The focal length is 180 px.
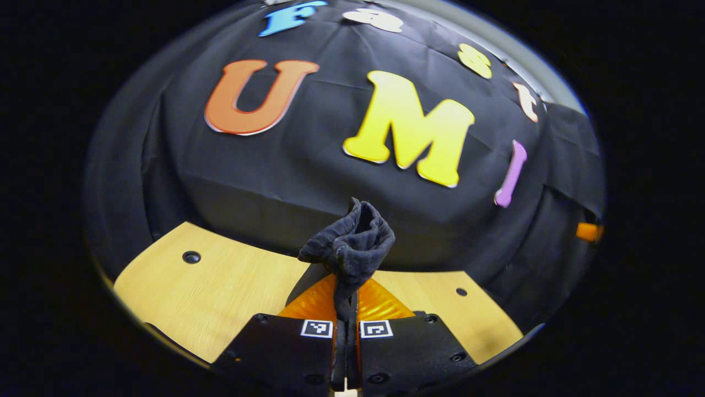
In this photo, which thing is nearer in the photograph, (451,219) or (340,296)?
(340,296)

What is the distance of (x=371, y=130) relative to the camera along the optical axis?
14.77 inches

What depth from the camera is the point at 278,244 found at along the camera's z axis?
0.441 meters

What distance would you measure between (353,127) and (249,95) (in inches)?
11.06

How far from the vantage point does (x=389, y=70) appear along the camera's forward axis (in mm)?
323

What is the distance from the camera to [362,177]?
1.342 ft

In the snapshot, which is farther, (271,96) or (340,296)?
(271,96)

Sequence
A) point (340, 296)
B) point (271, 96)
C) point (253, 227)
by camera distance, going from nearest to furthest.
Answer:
point (340, 296) < point (271, 96) < point (253, 227)

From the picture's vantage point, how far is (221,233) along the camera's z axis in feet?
1.336

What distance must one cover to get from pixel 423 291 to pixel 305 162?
529 mm

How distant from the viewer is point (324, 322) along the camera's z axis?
0.203 ft

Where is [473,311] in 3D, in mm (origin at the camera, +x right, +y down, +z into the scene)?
(388, 391, 352)

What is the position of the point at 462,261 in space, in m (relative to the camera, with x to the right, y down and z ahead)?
(0.457, 0.274, 0.583)

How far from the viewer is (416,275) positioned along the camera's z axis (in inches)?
20.52

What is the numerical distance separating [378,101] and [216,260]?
1.937 feet

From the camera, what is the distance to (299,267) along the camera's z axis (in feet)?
1.399

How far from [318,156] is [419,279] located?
0.521m
